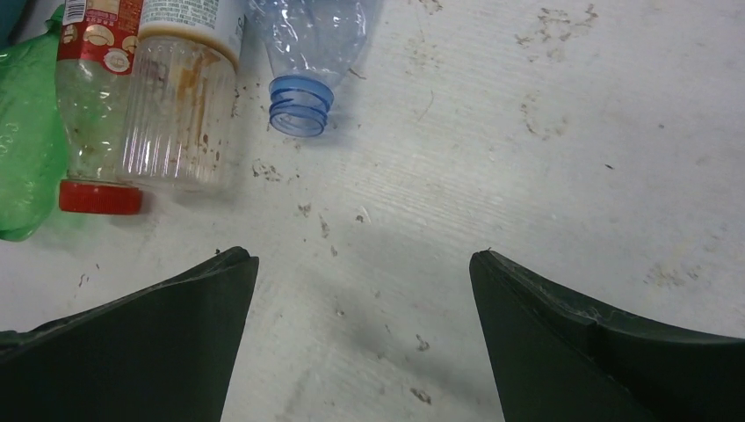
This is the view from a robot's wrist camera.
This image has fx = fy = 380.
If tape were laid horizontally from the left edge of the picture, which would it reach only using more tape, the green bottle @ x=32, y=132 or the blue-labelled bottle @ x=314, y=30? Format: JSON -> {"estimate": "the blue-labelled bottle"}
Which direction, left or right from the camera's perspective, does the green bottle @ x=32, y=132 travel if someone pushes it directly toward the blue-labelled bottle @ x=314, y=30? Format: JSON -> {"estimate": "right"}
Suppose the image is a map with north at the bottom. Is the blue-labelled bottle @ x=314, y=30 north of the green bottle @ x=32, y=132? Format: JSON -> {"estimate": "no"}
